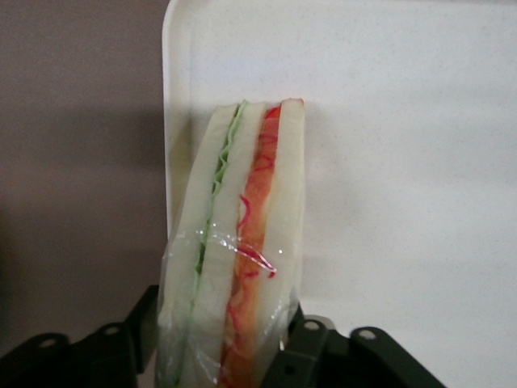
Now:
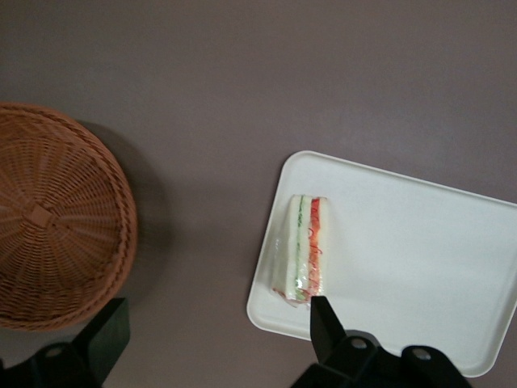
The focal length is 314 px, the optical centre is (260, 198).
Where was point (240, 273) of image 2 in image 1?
hidden
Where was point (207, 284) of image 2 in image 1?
[92, 326]
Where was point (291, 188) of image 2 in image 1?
[202, 94]
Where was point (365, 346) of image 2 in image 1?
on the gripper
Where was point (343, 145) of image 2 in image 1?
out of view
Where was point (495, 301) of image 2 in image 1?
out of view
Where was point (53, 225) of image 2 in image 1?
out of view
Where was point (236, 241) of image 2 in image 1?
[118, 237]
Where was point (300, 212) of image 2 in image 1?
[226, 150]
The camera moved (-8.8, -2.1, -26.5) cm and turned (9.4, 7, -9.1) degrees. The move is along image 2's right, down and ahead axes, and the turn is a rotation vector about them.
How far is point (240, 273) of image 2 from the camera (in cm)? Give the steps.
Match in image 1: hidden, so can't triangulate
Depth by eye: about 45.9 cm
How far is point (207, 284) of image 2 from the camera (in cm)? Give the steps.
Match in image 1: (92, 326)
Lens distortion: small
With the camera's turn undone = (92, 326) rotated by (-9.4, -7, 9.1) degrees = (-5, 368)
Shift in x = -5 - 207 = -212 px
Pixels from centre = -5 - 260 = -265 px
Depth = (focal length * move right - pixels from centre * move ahead) / shift = (314 * (-8.8) - (-265) * (-26.5)) / (-212) = (-2763.2 - 7022.5) / (-212) = -9785.7 / (-212) = 46.2 cm
